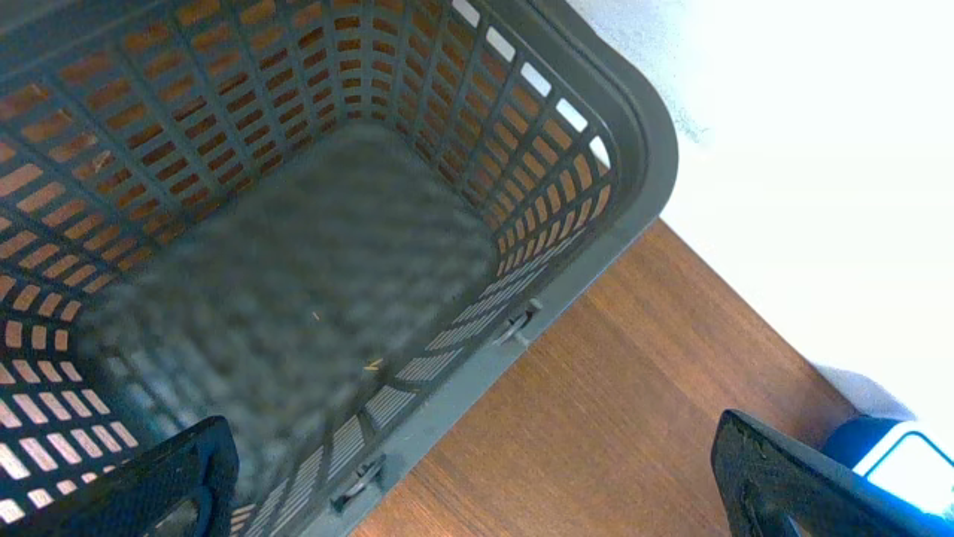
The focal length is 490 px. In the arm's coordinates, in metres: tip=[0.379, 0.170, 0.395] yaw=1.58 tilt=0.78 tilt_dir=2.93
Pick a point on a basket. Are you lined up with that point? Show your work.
Basket: pixel (313, 178)
Going straight down, the gripper lands at: (414, 427)
Offset right in the image: about -0.092 m
Offset up in the image: about 0.235 m
Image right, in the arm's axes = (cos(yaw), sin(yaw)) = (cos(1.58), sin(1.58)) = (-0.009, 1.000)
Image up, in the arm's axes = (-sin(yaw), cos(yaw)) = (-1.000, -0.009)
Move = offset right * image right + offset up * image up = -0.092 * (-0.009, 1.000) + 0.235 * (-1.000, -0.009) = (-0.234, -0.094) m
New position = tip + move = (0.379, 0.170) + (-0.234, -0.094) = (0.145, 0.076) m
Length of the move = sqrt((-0.234)^2 + (-0.094)^2) = 0.252 m
Lined up (within 0.02 m)? 0.252 >= 0.02, so no
